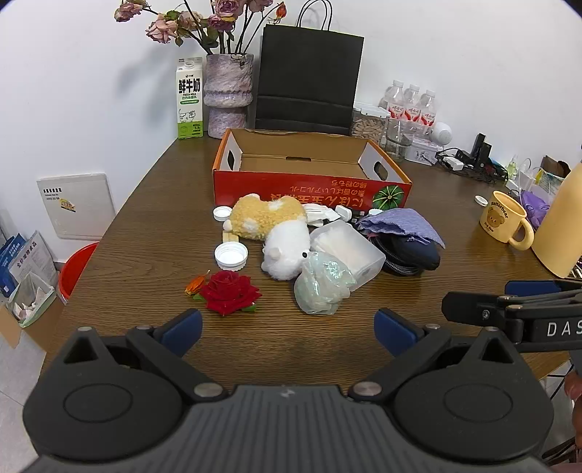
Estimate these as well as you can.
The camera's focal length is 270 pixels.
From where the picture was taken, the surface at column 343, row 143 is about 59.9 cm away.
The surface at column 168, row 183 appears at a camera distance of 48.7 cm.
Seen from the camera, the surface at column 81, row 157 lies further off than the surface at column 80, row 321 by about 53.3 cm.
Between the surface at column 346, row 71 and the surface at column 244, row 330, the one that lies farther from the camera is the surface at column 346, row 71.
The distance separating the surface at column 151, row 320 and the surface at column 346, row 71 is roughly 68.1 cm.
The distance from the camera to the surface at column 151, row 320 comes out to 26.2 cm.
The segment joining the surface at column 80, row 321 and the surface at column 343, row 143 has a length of 61.1 cm.
